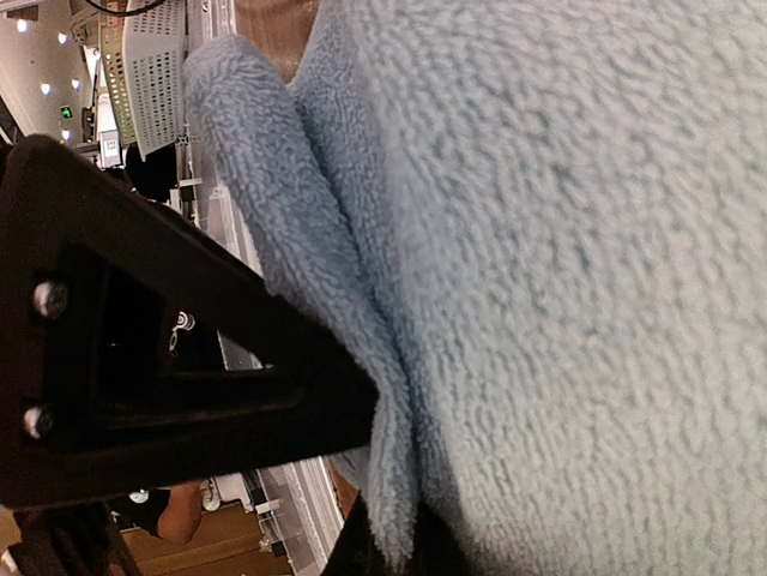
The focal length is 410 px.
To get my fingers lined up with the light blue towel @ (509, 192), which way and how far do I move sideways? 1.1 centimeters to the right
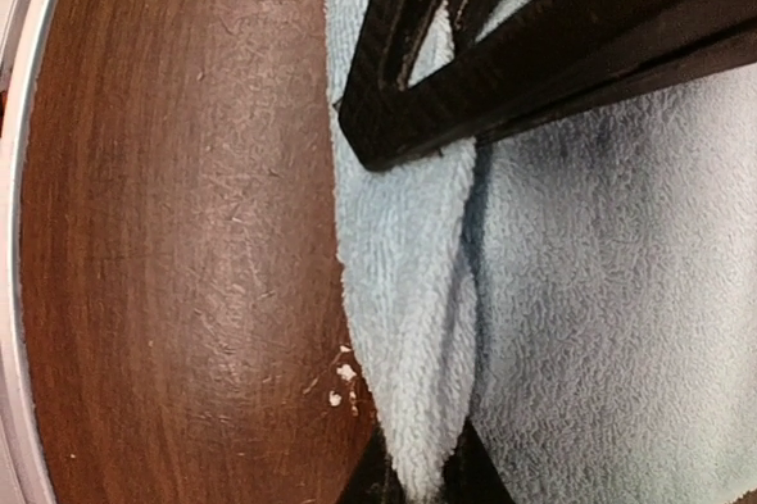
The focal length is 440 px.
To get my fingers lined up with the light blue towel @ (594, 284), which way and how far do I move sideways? 4.0 centimeters to the right
